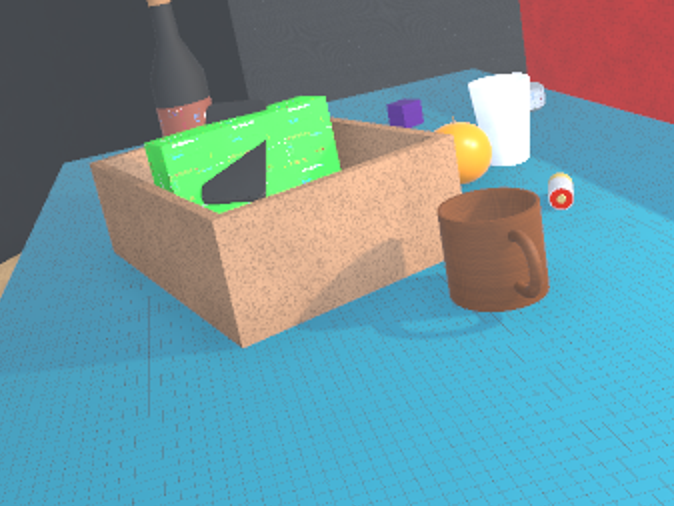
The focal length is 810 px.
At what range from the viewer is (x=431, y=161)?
77.4 centimetres

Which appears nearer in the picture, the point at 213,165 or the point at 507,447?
the point at 507,447

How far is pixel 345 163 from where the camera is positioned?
949 millimetres

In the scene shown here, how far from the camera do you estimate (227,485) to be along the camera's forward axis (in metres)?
0.533

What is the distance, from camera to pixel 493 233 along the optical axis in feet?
2.181

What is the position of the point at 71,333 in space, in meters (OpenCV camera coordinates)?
(-0.269, 0.081, 0.805)

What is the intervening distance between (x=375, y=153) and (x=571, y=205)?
21.4cm

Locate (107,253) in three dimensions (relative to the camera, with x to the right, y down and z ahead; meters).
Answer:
(-0.295, 0.000, 1.021)

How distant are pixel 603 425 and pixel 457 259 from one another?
20.3cm

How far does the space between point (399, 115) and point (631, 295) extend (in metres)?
0.724

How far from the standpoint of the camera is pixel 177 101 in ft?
3.483

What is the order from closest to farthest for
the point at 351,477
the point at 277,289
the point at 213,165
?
the point at 351,477
the point at 277,289
the point at 213,165

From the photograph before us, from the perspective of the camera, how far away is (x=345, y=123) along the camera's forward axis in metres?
0.919

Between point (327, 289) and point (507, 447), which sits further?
point (327, 289)

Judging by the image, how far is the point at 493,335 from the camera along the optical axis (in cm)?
65.7

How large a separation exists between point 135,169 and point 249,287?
0.372 metres

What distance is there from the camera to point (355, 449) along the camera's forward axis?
54.7cm
